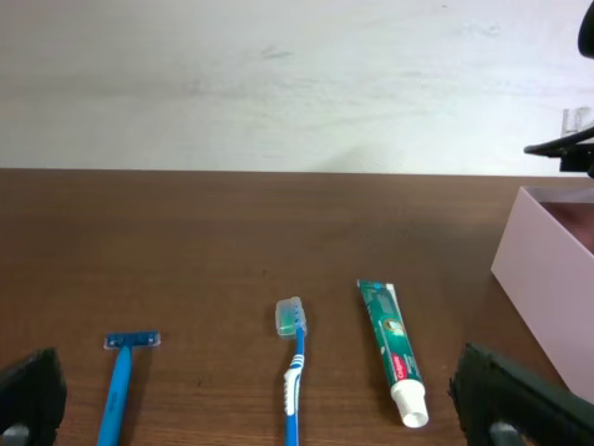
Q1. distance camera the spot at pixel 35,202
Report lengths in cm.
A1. 53

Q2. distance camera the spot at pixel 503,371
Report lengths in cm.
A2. 8

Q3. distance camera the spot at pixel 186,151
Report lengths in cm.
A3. 62

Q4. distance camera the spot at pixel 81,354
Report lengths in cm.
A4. 31

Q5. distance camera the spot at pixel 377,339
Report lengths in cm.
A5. 32

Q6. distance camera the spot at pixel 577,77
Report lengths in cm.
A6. 57

